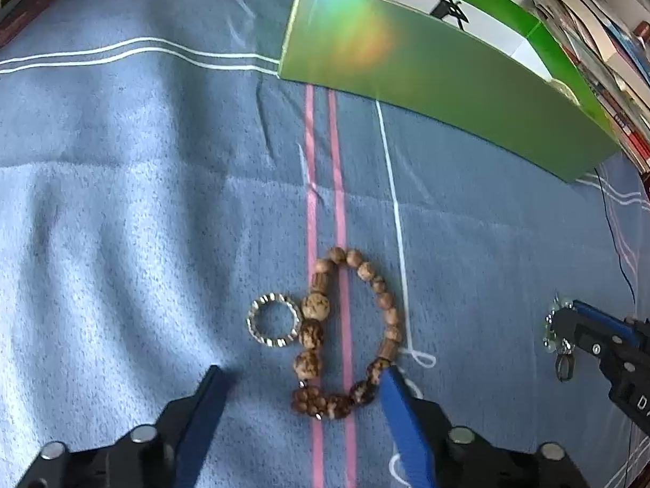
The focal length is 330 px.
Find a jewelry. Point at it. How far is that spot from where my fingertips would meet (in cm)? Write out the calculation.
Where the fingertips would meet: at (301, 373), depth ≈ 13.1 cm
Jewelry: at (309, 402), depth ≈ 12.3 cm
Forward = object depth - fingertip depth = 12.3 - 13.1 = -0.8 cm
Right of the fingertips ≈ 0.3 cm
Down from the fingertips ≈ 1.0 cm
Total distance = sqrt(forward^2 + right^2 + down^2) = sqrt((-0.8)^2 + 0.3^2 + 1.0^2) = 1.3 cm
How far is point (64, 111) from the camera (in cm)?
13.7
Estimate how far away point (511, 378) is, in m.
0.153
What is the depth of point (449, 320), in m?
0.153
